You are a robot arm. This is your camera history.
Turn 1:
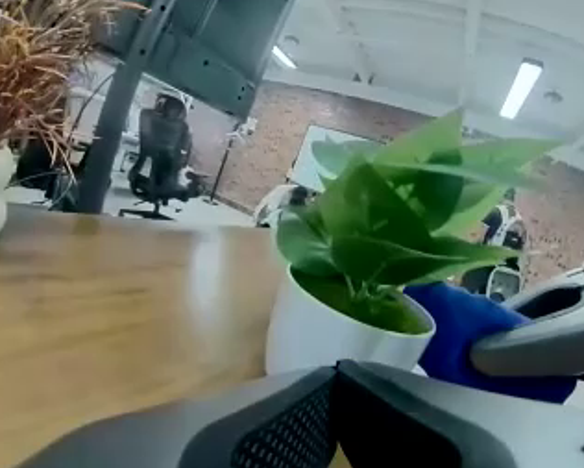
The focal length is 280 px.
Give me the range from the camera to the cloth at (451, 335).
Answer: Looks like 0.16 metres.
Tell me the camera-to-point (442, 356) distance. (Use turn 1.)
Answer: Roughly 0.16 metres from the viewpoint.
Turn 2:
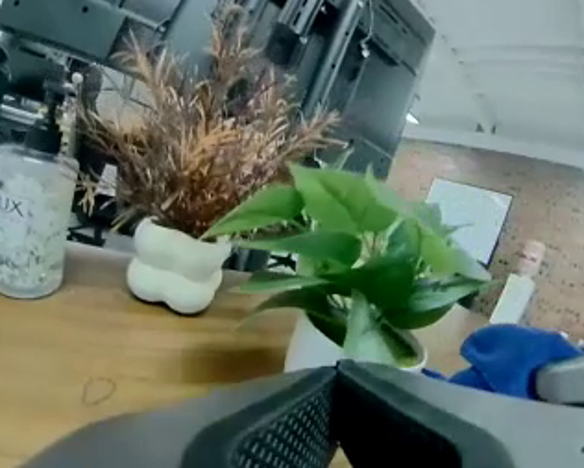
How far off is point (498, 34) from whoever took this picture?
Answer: It's about 1.68 metres away.
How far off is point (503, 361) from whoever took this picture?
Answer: 0.14 metres from the camera.
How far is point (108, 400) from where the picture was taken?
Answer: Its depth is about 0.15 metres.
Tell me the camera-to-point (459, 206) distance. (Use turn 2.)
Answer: The camera is 2.91 metres from point (459, 206).
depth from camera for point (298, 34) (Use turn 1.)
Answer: Maybe 2.94 metres.
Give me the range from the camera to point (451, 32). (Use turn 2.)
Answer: That's 1.96 metres.
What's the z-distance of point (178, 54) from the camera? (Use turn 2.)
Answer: Close to 0.50 metres.
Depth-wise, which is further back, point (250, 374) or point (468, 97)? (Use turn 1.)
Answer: Point (468, 97) sits farther back.
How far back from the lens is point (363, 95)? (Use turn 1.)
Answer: It's about 3.38 metres away.
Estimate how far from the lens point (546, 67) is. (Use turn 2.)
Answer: Depth: 1.66 metres.
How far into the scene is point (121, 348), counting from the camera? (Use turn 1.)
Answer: Roughly 0.16 metres.
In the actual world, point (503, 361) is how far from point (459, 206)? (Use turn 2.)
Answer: Best guess: 3.34 metres.
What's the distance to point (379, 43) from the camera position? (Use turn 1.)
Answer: Roughly 2.67 metres.
